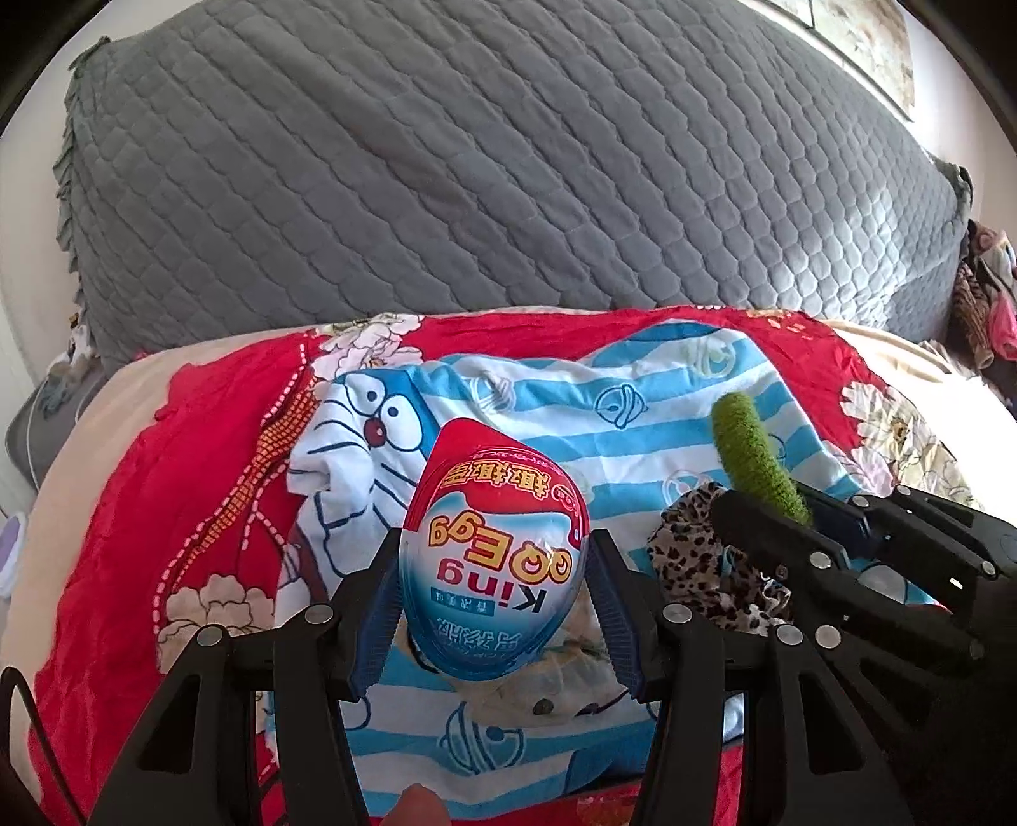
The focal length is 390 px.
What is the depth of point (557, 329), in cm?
35.2
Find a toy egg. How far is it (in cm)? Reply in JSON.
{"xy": [496, 526], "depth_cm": 8.8}
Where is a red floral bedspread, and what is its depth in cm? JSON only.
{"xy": [192, 520], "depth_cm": 19.5}
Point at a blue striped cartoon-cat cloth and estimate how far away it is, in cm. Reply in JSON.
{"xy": [623, 417], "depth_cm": 25.2}
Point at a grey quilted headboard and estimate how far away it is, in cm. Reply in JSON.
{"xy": [262, 164], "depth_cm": 30.3}
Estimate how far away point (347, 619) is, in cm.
7.4
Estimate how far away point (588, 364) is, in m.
0.276
